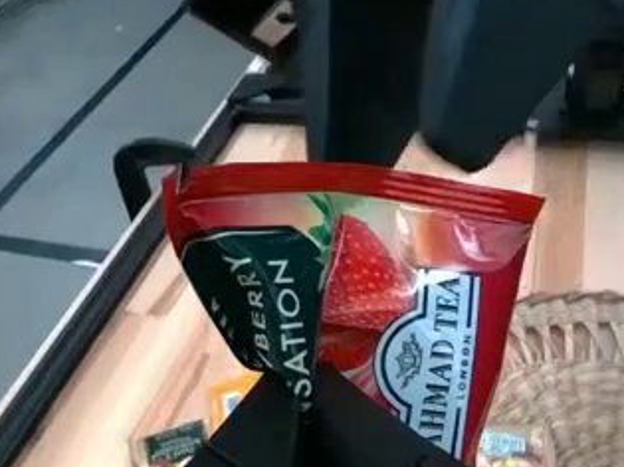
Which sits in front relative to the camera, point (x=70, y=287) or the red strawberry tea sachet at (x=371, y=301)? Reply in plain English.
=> Of point (x=70, y=287) and the red strawberry tea sachet at (x=371, y=301), the one in front from the camera's view is the red strawberry tea sachet at (x=371, y=301).
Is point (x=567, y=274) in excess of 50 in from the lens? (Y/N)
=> N
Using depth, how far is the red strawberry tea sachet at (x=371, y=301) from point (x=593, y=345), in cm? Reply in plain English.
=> distance from the red strawberry tea sachet at (x=371, y=301) to point (x=593, y=345) is roughly 39.6 cm
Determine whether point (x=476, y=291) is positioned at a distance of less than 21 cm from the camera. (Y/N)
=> Y
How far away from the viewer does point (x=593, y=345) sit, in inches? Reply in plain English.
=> Measured from the camera, point (x=593, y=345) is 17.9 in away.
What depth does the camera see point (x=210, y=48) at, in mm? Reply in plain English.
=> Point (x=210, y=48) sits 2953 mm from the camera.
